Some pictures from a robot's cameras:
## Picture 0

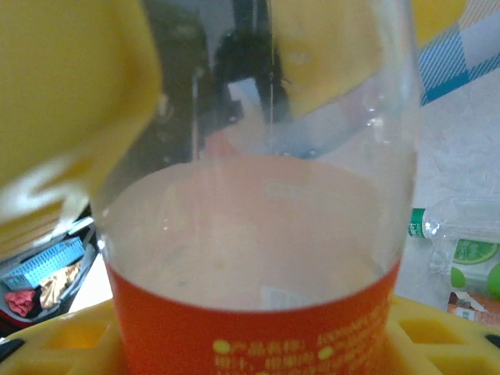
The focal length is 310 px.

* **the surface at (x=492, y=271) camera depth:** 0.294 meters
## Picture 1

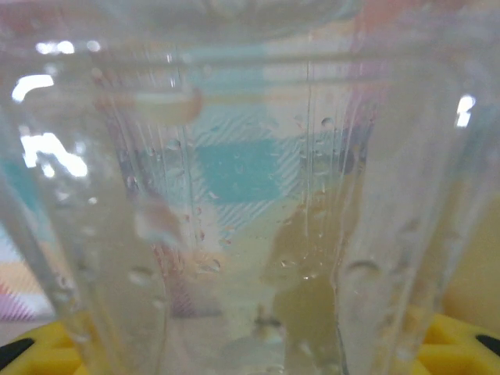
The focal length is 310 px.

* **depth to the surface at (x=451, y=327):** 0.065 meters
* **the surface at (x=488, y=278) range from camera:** 0.305 meters
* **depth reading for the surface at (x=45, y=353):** 0.059 meters
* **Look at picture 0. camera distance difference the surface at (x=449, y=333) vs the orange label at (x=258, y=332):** 0.020 meters
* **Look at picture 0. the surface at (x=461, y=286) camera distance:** 0.303 meters
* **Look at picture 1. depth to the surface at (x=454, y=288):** 0.323 meters
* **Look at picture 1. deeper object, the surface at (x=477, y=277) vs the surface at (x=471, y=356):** the surface at (x=477, y=277)
